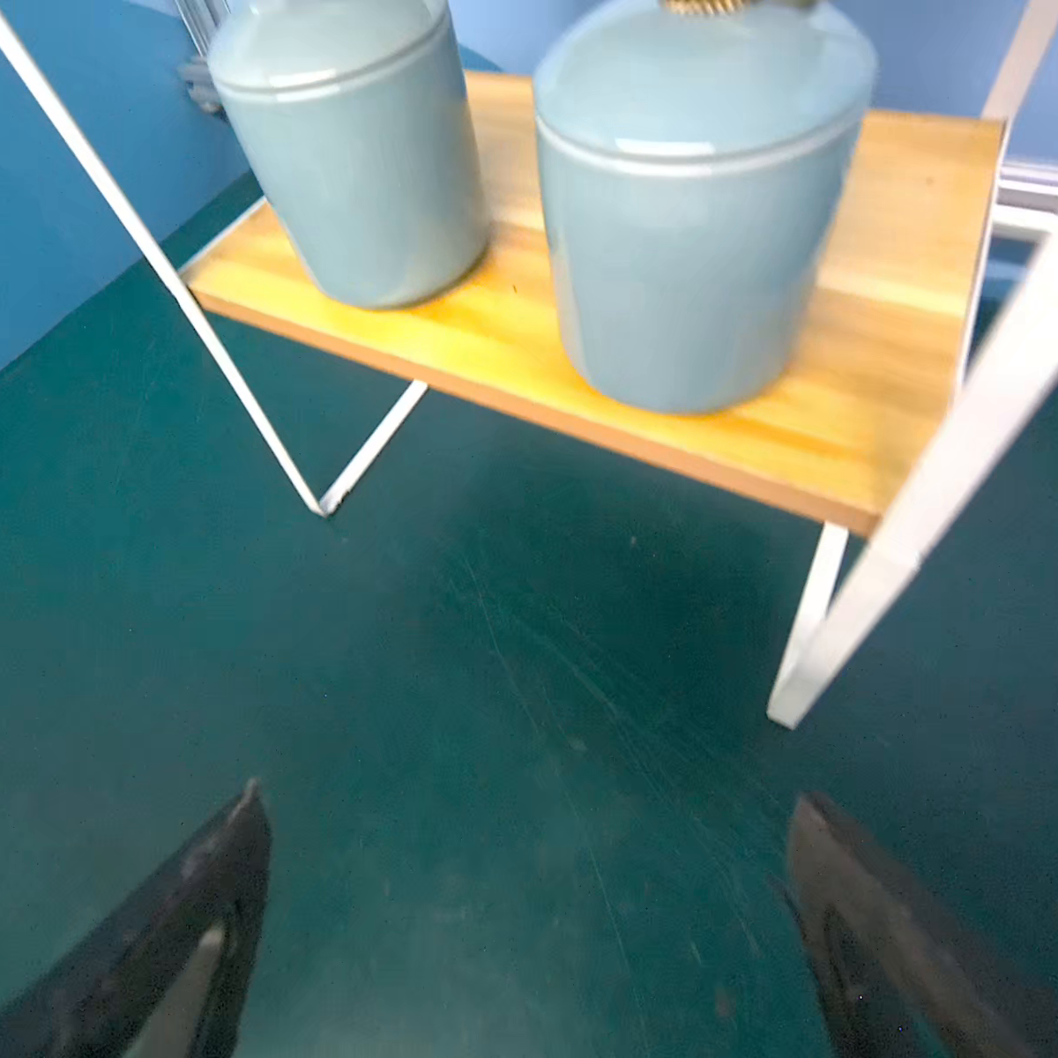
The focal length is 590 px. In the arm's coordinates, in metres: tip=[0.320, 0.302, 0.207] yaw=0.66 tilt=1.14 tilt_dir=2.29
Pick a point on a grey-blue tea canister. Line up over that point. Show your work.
Grey-blue tea canister: at (703, 104)
Spot straight below the gripper: (576, 946)
Gap right in the image ~ 0.045 m
Gap up in the image ~ 0.120 m
Image right, in the arm's axes = (cos(yaw), sin(yaw)) = (cos(0.66), sin(0.66)) = (0.790, 0.613)
Image up, in the arm's axes = (-sin(yaw), cos(yaw)) = (-0.613, 0.790)
Move = gap right * image right + gap up * image up = 0.045 * (0.790, 0.613) + 0.120 * (-0.613, 0.790) = (-0.038, 0.122) m
New position = tip + move = (0.320, 0.302) + (-0.038, 0.122) = (0.282, 0.424) m
Distance to move = sqrt((-0.038)**2 + 0.122**2) = 0.128 m
Lined up before the move (within 0.02 m)? 0.128 >= 0.02, so no
